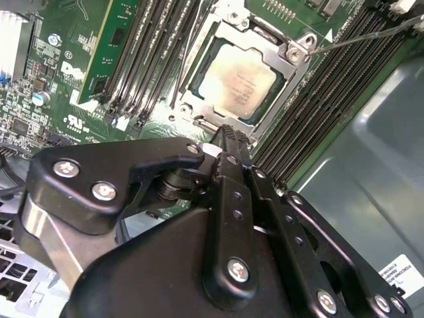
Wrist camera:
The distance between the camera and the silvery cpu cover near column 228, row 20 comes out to 16.3 centimeters.
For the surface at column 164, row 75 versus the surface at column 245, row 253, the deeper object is the surface at column 164, row 75.
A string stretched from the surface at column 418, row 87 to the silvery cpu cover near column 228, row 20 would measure 12.5 centimeters.
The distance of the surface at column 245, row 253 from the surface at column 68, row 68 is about 18.2 centimeters.
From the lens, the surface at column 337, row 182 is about 18.5 centimeters away.
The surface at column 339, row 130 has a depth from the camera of 20.2 centimeters.
